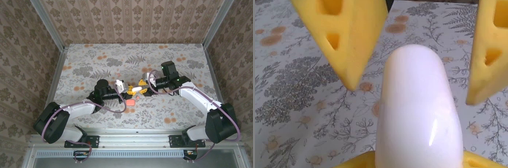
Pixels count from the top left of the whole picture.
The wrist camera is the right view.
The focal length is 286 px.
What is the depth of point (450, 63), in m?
0.445
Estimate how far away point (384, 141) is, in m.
0.064
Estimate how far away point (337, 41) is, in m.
0.101
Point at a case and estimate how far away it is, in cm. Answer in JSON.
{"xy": [420, 128], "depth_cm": 6.2}
